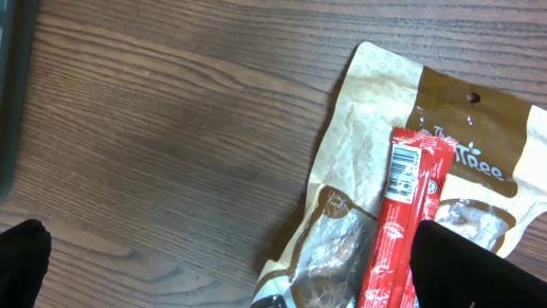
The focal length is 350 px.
lateral delta fingertips to the packet at (502, 185)
(in centimetres) A rough figure will do. Tell me briefly.
Looks like 17cm right.
In the direction the fingers point, how far is the packet at (502, 185) ahead of the jaws (centimetres)? A rough figure will do. Tell me briefly.
10cm ahead.
